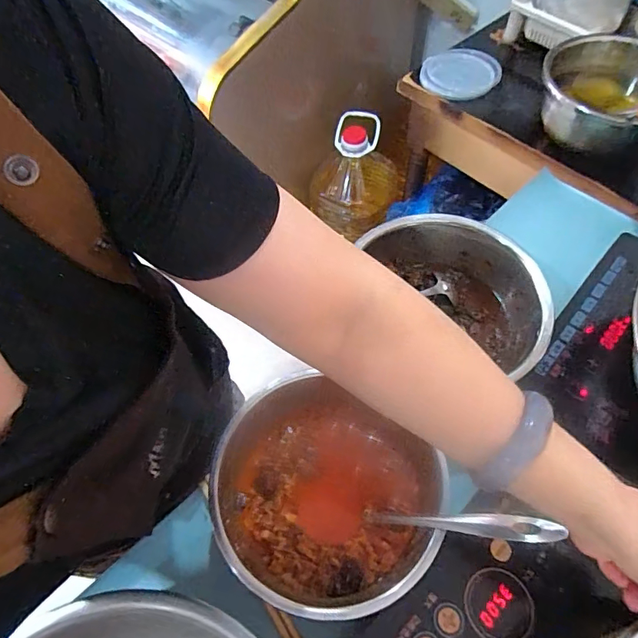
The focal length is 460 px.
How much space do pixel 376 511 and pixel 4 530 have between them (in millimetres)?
374

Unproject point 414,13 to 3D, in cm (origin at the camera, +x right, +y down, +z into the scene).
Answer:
(29.1, -93.0, 140.0)

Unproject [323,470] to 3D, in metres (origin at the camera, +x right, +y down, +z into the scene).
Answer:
(0.005, 0.174, 0.529)

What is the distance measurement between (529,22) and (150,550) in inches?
47.78

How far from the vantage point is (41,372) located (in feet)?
0.69

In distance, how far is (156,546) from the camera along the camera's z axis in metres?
0.53

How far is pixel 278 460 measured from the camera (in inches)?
20.96

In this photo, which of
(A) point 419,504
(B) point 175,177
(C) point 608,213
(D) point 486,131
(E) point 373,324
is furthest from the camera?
(D) point 486,131

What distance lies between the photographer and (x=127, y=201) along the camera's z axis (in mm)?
211

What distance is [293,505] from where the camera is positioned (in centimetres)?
50.8

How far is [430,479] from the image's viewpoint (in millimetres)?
518

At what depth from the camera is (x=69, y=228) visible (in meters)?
0.19

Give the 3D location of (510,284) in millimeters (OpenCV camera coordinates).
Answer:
(256, -47, 614)

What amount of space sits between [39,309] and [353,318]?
0.533ft

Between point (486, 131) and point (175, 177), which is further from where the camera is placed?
point (486, 131)

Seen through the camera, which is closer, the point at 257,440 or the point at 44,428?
the point at 44,428

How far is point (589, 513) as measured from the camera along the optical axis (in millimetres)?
289

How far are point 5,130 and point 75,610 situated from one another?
1.415ft

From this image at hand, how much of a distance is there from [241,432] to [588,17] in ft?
3.54

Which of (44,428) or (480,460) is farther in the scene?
(480,460)

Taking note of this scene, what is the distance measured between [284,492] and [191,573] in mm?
145

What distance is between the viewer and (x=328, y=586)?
1.529ft

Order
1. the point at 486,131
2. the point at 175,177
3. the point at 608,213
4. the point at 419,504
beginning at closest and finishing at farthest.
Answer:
1. the point at 175,177
2. the point at 419,504
3. the point at 608,213
4. the point at 486,131
